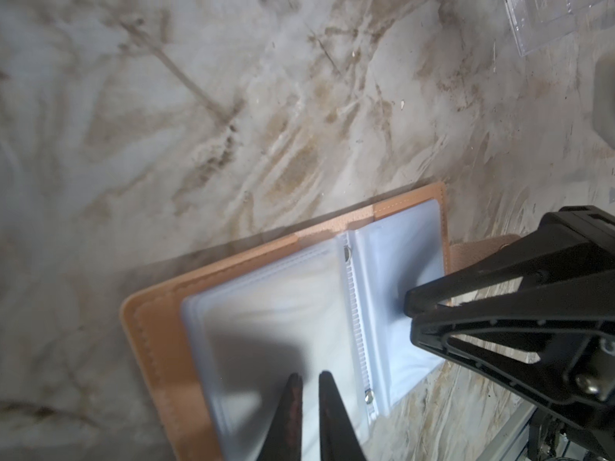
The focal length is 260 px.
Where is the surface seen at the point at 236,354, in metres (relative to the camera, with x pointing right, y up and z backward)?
(-0.024, -0.040, -0.088)

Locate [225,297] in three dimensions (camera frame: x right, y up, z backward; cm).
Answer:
(-2.7, -2.1, -8.5)

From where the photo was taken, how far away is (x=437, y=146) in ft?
0.50

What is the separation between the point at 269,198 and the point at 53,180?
0.188 ft

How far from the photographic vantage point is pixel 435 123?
149 mm

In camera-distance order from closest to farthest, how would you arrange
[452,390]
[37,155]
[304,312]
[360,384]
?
[37,155], [304,312], [360,384], [452,390]

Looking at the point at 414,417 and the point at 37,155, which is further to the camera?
the point at 414,417

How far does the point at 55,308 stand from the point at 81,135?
1.63 inches

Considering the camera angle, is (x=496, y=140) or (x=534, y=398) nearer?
(x=534, y=398)

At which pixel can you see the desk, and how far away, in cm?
(105, 120), 6.9 cm

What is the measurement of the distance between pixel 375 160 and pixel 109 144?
0.10m

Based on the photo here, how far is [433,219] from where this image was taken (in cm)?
14.7

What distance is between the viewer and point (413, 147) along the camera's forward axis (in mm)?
139

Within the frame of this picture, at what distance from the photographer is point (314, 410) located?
0.11 metres

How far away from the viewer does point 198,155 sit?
0.268 feet

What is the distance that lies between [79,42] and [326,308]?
10.7 centimetres

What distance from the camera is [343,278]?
0.372ft

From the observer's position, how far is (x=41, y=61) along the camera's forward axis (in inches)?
2.45
